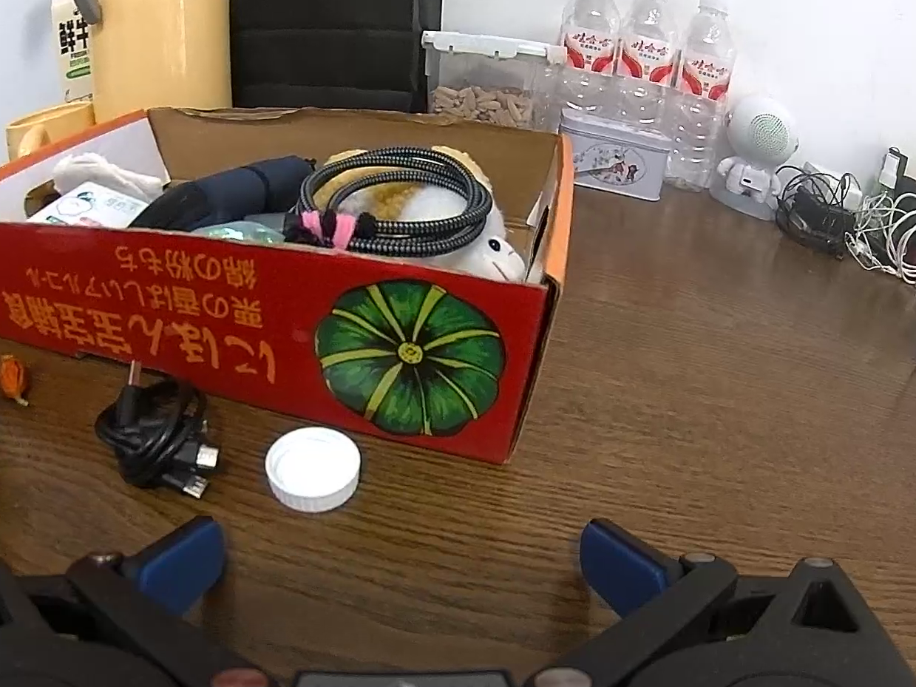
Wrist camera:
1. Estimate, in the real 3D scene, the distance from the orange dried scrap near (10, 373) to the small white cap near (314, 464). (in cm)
Around 15.0 centimeters
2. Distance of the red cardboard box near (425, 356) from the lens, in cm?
Around 16.6 centimeters
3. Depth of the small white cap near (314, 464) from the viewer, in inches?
Around 6.8 inches
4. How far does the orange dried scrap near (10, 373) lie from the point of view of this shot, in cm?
Around 19.7 centimeters
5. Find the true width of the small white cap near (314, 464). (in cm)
Around 3.0 centimeters
